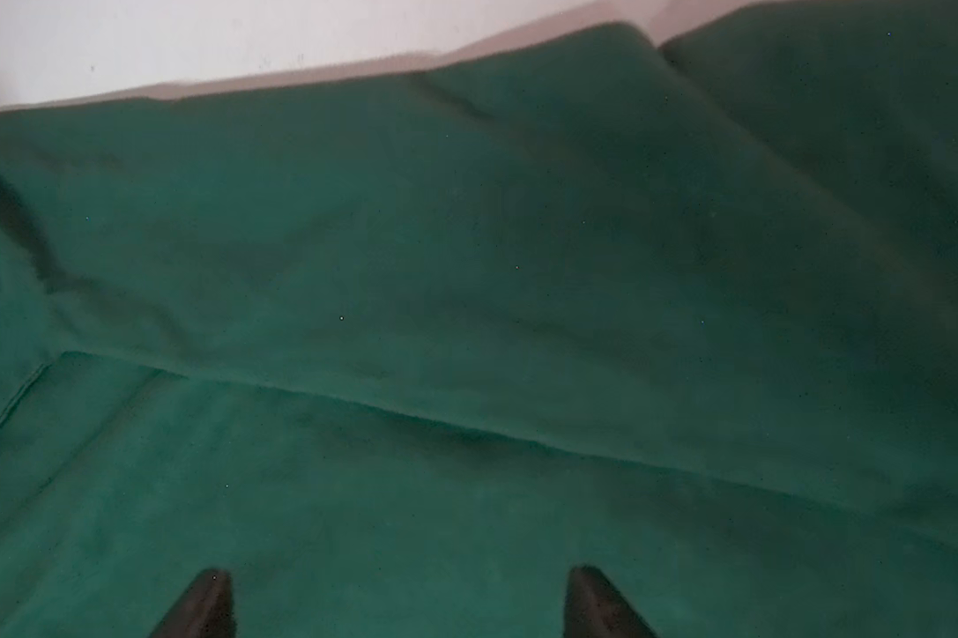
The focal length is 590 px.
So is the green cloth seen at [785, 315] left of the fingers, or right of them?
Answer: Right
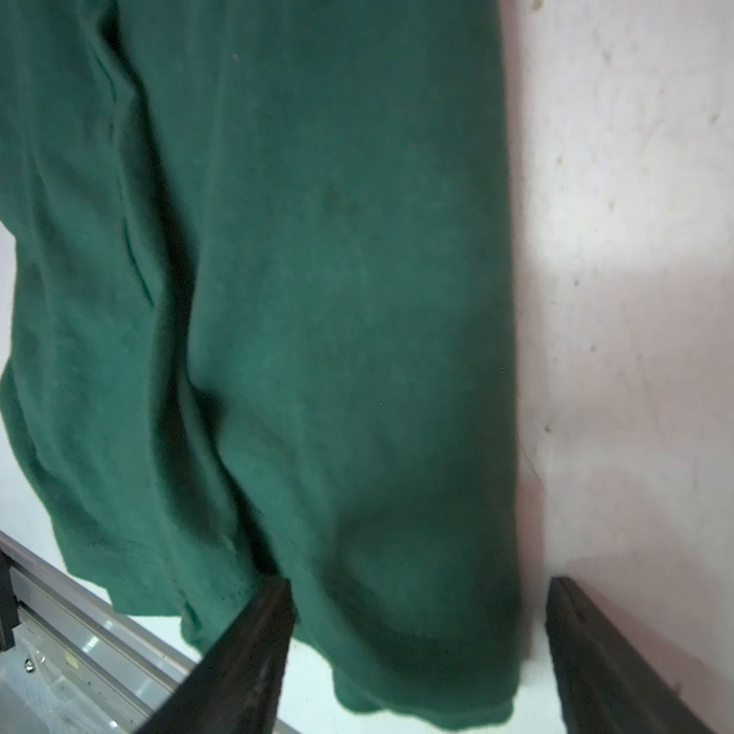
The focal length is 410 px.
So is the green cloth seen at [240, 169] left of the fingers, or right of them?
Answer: Left
